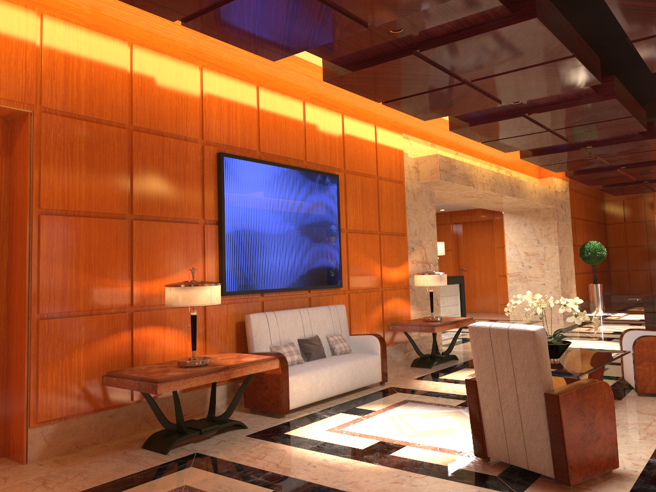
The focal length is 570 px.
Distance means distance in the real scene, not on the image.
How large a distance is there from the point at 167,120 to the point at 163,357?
218 cm

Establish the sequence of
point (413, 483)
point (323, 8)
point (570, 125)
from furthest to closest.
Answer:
point (570, 125), point (323, 8), point (413, 483)

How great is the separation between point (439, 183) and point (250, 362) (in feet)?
18.2

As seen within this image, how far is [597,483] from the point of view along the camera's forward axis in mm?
3450

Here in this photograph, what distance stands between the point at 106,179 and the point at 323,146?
10.1ft

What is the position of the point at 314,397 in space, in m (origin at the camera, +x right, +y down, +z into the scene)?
(-0.13, 1.71, 5.57)

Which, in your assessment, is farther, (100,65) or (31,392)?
(100,65)

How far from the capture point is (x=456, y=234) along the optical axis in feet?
56.2

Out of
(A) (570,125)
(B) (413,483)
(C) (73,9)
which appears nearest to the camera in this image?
(B) (413,483)

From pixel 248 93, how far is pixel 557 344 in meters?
4.00

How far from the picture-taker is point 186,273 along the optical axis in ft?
17.6

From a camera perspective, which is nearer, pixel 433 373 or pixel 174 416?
pixel 174 416

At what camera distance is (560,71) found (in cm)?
575

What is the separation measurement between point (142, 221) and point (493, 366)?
125 inches

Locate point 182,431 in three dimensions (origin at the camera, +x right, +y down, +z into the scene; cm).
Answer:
(-114, 163, 446)

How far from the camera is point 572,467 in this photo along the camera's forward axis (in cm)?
332

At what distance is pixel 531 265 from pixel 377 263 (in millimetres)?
7592

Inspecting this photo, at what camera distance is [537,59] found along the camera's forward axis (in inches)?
213

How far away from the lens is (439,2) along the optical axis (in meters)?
4.17

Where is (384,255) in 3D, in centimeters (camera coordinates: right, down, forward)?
(80, 46, 814)

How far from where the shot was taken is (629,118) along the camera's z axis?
25.4 ft

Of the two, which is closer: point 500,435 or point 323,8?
point 500,435

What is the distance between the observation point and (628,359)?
595 centimetres
